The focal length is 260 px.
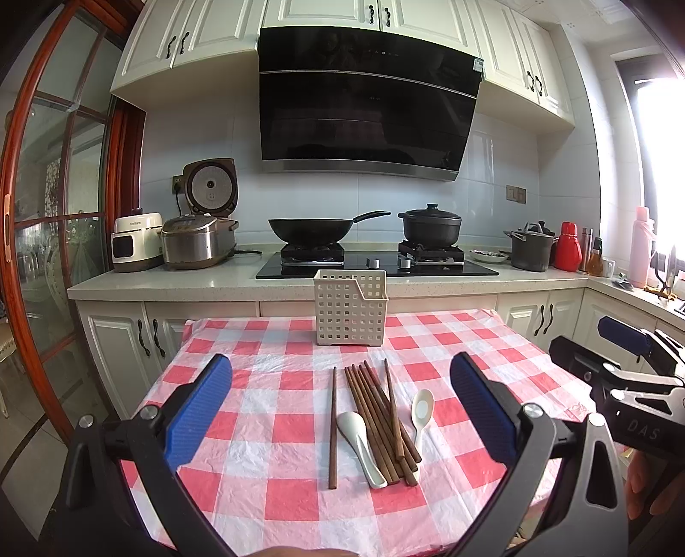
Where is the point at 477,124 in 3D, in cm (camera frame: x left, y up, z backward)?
(-77.0, 89.1, -115.8)

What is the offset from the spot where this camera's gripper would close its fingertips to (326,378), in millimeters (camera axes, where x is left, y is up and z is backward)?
(25, -132, -308)

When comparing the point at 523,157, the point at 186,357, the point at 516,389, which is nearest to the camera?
the point at 516,389

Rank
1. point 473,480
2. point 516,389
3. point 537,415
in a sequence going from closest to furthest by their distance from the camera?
point 537,415 < point 473,480 < point 516,389

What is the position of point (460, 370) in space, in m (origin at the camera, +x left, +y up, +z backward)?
(-0.052, -0.039, -0.104)

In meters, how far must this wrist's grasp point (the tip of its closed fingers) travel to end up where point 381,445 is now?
0.23

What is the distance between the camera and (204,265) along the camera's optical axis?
0.85 m

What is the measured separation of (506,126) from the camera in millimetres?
1167

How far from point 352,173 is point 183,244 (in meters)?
0.80

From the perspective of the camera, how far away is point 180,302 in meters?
0.65

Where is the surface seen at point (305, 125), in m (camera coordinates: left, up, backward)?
(0.144, 0.625, -0.922)

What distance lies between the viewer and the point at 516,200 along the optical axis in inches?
51.14

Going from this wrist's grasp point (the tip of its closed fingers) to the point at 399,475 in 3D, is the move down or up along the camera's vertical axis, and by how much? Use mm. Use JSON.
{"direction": "down", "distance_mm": 183}

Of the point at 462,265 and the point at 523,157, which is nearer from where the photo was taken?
the point at 462,265

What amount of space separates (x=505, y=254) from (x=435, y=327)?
2.573ft

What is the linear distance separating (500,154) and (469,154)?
0.23m

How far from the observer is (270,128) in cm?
91.3

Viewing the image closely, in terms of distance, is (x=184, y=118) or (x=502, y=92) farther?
(x=184, y=118)

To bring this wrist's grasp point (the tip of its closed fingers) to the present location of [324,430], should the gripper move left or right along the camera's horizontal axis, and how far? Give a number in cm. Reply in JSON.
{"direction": "left", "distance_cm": 2.3}

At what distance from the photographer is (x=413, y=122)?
0.94 meters

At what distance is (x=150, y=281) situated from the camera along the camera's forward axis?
0.69 m

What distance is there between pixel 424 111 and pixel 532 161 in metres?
0.95

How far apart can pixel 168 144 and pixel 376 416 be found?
1.46 m

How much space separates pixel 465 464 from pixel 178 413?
1.053 feet

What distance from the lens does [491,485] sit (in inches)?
7.82

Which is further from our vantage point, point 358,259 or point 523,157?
point 523,157

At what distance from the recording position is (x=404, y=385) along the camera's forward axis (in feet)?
1.35
